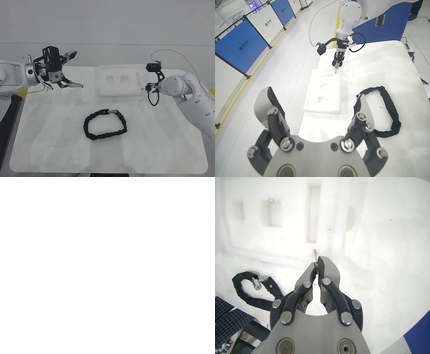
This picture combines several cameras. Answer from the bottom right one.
Report the depth difference of the key seen at (315,256) with respect to the white foam tray seen at (332,219).
1. 120 mm 2. 61 mm 3. 31 mm 4. 235 mm
=> 3
For this image, determine the depth of the keyhole seen at (258,287).
1. 114 mm 2. 237 mm
=> 2
From this vantage point, how far off is the surface at (297,228)?
1. 94 mm 2. 154 mm 3. 57 mm 4. 253 mm
=> 2
What's the as-the-crow-flies distance from the keyhole seen at (258,287) to the white foam tray seen at (332,219)?
1. 276 mm 2. 189 mm
=> 1
farther from camera: the surface at (358,335) than the surface at (304,186)?
1. No 2. Yes
=> 1
